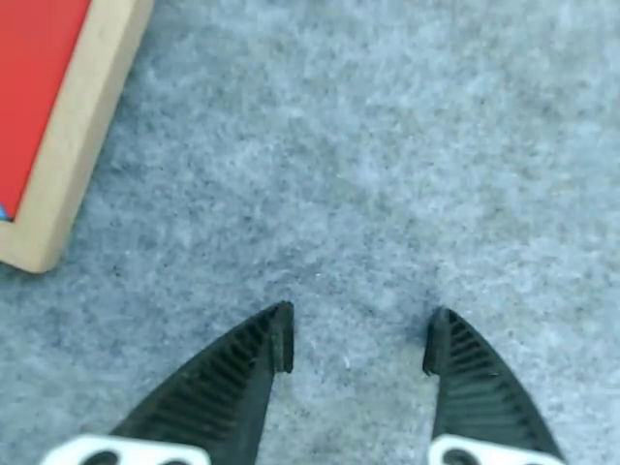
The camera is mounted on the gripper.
**Question:** Estimate the distance between the camera and the spot at pixel <429, 149>. [inches]
**Answer:** Approximately 4.5 inches

**Question:** Estimate the true distance between the spot at pixel <271, 407> and the spot at pixel <79, 19>. [inches]
**Answer:** Approximately 4.2 inches

**Question:** Need depth of the spot at pixel <271, 407> from the camera. [inches]
**Answer:** Approximately 4.8 inches

**Question:** what is distance of the spot at pixel <221, 118> to the camera
[inches]
**Answer:** Approximately 4.4 inches

**Question:** Say the depth of the spot at pixel <75, 263>. [inches]
**Answer:** Approximately 4.6 inches

**Question:** Compute the depth of the spot at pixel <351, 55> in camera coordinates. [inches]
**Answer:** Approximately 4.4 inches

**Question:** Estimate the camera's range to the spot at pixel <79, 19>. [inches]
**Answer:** Approximately 3.9 inches

**Question:** What depth would a depth sensor at the camera report for the spot at pixel <64, 347> in inches?
**Answer:** Approximately 4.7 inches

